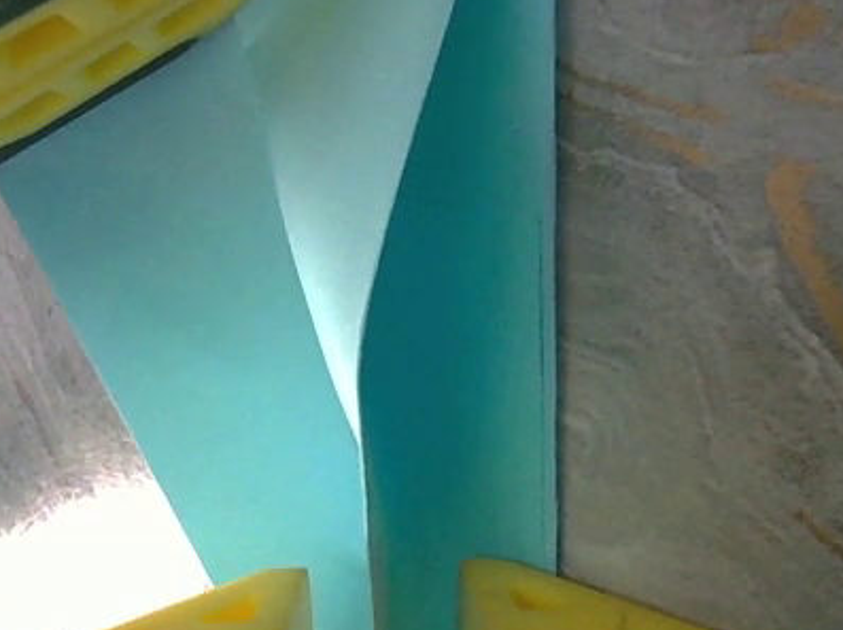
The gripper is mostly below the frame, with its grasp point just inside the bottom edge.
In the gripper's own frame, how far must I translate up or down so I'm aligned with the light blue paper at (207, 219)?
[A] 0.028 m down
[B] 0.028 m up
[B] 0.028 m up
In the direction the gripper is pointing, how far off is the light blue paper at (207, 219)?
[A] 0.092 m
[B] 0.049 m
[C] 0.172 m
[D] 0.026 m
[B] 0.049 m
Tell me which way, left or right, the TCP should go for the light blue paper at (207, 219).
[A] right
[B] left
[B] left
